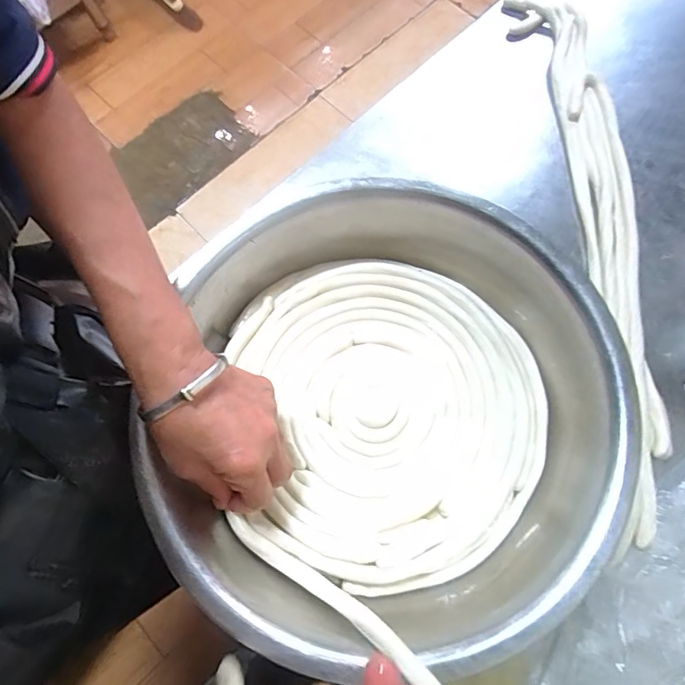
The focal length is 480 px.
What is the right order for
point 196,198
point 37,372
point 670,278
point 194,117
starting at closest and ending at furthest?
1. point 37,372
2. point 670,278
3. point 196,198
4. point 194,117

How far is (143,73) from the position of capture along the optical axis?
1.701 meters

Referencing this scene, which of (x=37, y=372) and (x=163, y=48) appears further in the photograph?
(x=163, y=48)

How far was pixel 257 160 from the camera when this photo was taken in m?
1.561

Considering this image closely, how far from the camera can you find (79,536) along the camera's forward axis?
0.302 metres

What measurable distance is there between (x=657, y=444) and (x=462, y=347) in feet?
0.662

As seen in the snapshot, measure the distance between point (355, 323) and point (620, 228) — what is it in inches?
11.69

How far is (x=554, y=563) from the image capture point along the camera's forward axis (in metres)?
0.328

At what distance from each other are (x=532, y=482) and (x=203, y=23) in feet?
6.173

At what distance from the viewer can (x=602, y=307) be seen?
36.1 cm

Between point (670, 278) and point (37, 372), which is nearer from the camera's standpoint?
point (37, 372)

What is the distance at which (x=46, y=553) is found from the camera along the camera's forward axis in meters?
0.283

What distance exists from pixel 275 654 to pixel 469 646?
0.392 ft

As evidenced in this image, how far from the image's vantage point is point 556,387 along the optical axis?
424 millimetres

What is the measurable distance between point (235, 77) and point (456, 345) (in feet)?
5.193

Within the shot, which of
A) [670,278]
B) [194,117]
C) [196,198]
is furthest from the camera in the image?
[194,117]

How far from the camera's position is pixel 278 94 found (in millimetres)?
1622

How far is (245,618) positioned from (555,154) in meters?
0.543

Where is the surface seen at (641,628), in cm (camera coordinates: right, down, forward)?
(22.8, 21.8, 36.9)

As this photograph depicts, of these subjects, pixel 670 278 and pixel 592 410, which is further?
pixel 670 278

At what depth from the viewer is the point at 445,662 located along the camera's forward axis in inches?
11.65

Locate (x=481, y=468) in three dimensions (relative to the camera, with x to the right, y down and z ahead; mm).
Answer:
(113, 102, 391)

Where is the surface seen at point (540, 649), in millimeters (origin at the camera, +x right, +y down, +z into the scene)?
(168, 260, 411)
